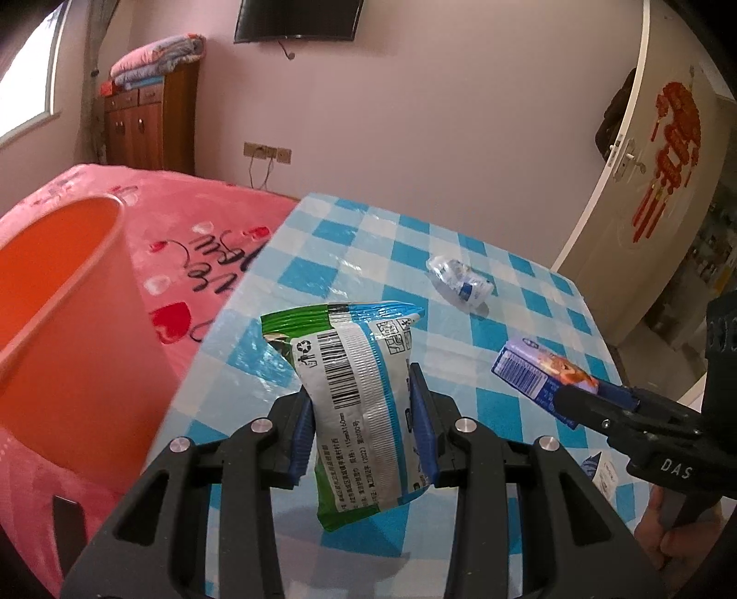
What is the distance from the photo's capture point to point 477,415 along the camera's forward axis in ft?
0.771

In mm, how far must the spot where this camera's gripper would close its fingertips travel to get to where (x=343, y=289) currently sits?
191

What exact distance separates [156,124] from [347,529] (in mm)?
2067

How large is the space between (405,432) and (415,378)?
0.023m

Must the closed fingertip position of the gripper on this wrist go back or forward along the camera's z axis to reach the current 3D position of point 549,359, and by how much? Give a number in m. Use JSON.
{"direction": "forward", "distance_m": 0.020}

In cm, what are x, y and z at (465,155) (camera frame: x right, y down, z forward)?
(50.4, -72.5, 121.4)

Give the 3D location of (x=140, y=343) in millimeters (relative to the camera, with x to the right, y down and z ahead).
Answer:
(-168, 31, 162)

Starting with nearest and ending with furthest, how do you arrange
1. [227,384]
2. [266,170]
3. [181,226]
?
[227,384] → [181,226] → [266,170]

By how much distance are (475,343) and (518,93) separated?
4.409 feet

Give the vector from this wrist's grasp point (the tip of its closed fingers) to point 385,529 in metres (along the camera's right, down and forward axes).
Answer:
(0.015, 0.123, 0.018)

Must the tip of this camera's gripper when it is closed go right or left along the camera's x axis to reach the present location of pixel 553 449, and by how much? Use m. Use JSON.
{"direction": "right", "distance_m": 0.055}

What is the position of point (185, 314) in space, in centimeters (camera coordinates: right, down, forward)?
(-27.6, 2.0, 37.4)

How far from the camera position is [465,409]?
237 millimetres

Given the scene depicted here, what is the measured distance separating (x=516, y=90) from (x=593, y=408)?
1.452 meters

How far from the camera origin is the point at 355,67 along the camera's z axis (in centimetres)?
104.7

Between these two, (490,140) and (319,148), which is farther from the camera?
(319,148)

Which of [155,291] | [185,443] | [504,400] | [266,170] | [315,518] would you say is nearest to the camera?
[185,443]

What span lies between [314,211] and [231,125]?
5.095 ft

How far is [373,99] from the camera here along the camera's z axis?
1147mm

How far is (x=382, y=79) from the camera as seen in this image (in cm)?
106.3

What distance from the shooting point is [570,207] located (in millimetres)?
1182

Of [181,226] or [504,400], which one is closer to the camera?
[504,400]

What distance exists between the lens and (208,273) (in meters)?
0.446

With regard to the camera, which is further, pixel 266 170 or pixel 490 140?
pixel 266 170

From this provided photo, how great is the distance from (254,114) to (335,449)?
5.922 ft

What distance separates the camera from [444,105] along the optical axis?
107.8cm

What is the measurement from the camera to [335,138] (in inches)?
52.49
